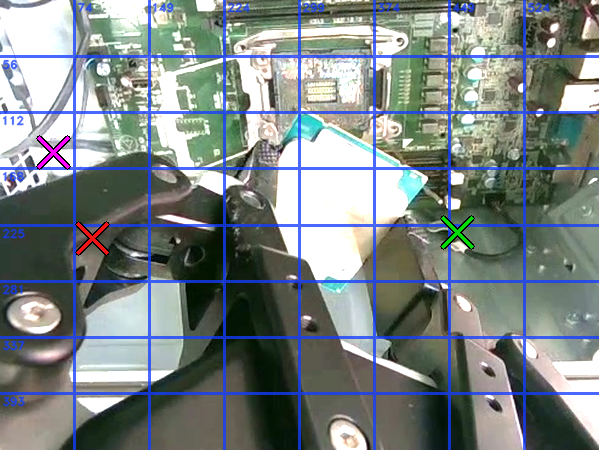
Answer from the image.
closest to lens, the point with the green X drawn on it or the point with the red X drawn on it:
the point with the red X drawn on it
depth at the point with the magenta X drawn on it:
345 millimetres
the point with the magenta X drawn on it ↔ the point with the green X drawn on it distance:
291 millimetres
